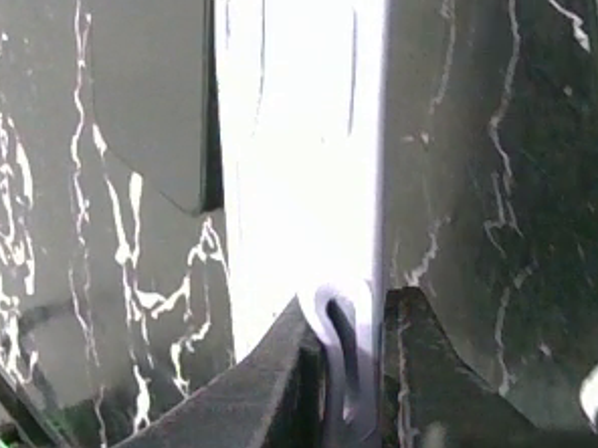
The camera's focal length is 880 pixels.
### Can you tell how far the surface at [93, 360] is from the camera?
38.6 cm or so.

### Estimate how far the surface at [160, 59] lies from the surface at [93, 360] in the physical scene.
It comes to 16.1 cm.

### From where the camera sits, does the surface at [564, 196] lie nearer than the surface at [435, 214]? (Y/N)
Y

